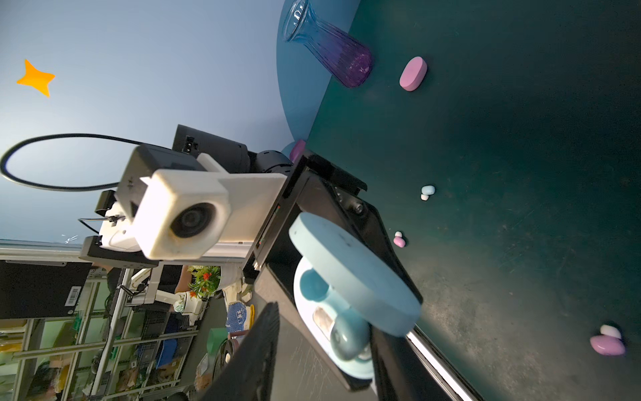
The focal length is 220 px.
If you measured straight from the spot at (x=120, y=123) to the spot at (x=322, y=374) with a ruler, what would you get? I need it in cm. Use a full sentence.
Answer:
The real-world distance between the spot at (x=120, y=123) and the spot at (x=322, y=374) is approximately 74 centimeters.
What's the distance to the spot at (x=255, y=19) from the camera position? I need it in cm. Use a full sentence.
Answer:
The estimated depth of the spot at (x=255, y=19) from the camera is 62 centimeters.
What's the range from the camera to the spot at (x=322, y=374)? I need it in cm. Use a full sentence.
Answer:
The depth at the spot at (x=322, y=374) is 49 centimeters.
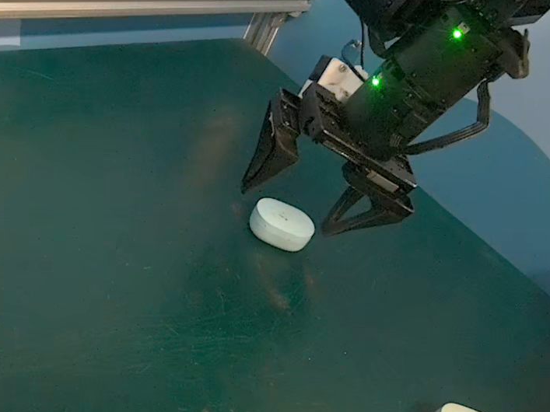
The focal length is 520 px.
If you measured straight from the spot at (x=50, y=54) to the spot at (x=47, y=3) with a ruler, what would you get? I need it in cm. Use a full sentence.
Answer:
The real-world distance between the spot at (x=50, y=54) and the spot at (x=47, y=3) is approximately 7 centimeters.
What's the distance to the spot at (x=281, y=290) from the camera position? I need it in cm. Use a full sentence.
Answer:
The estimated depth of the spot at (x=281, y=290) from the camera is 46 centimeters.
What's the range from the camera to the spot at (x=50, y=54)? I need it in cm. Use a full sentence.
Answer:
The depth at the spot at (x=50, y=54) is 54 centimeters.
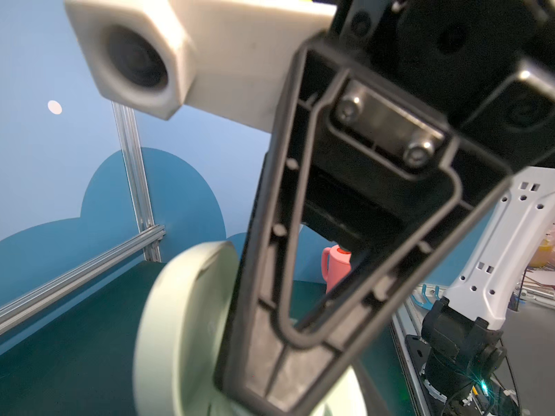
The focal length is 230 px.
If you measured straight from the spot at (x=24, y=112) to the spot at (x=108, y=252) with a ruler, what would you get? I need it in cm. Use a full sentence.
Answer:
The real-world distance between the spot at (x=24, y=112) and the spot at (x=108, y=252) is approximately 29 centimeters.
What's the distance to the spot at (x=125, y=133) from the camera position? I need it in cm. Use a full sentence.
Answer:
The estimated depth of the spot at (x=125, y=133) from the camera is 61 centimeters.
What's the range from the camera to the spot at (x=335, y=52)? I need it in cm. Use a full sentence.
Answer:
The depth at the spot at (x=335, y=52) is 7 centimeters.
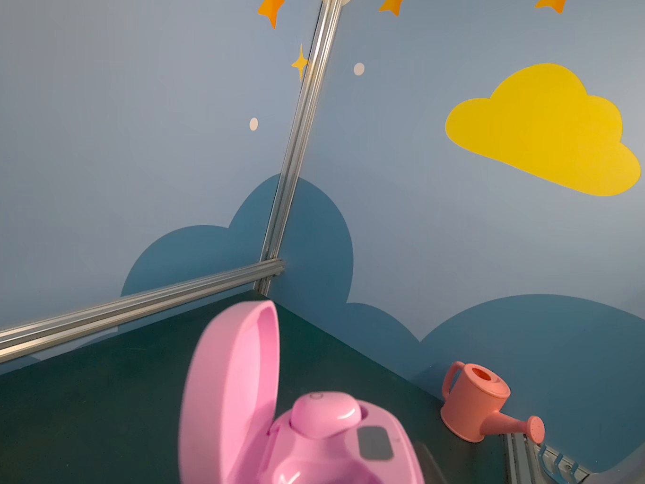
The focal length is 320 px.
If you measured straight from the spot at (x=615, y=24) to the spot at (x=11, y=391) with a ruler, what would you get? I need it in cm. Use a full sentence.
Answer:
The real-world distance between the spot at (x=615, y=24) and the spot at (x=11, y=391) is approximately 105 centimeters.
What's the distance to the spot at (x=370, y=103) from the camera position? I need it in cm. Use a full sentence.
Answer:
The estimated depth of the spot at (x=370, y=103) from the camera is 73 centimeters.
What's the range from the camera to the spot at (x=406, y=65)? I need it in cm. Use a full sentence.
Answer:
The depth at the spot at (x=406, y=65) is 70 centimeters.
